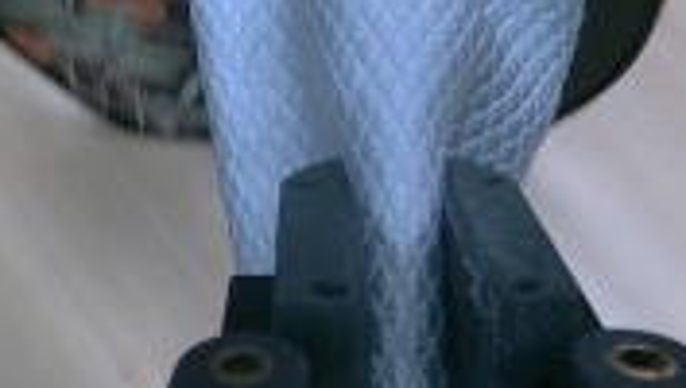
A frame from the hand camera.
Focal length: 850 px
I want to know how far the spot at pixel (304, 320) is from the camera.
0.073 m
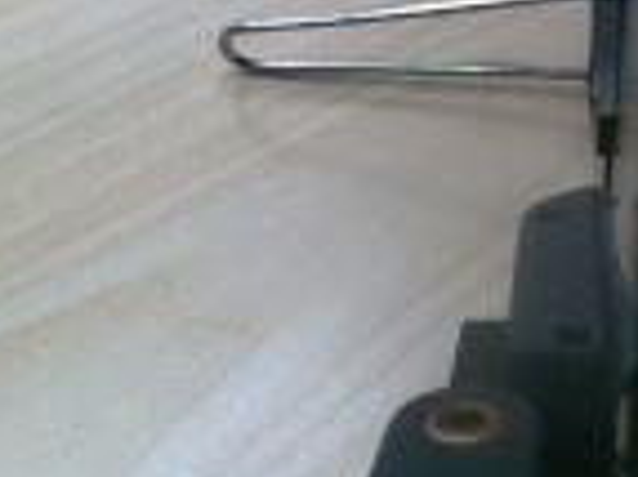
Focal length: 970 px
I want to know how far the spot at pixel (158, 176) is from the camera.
0.183 m
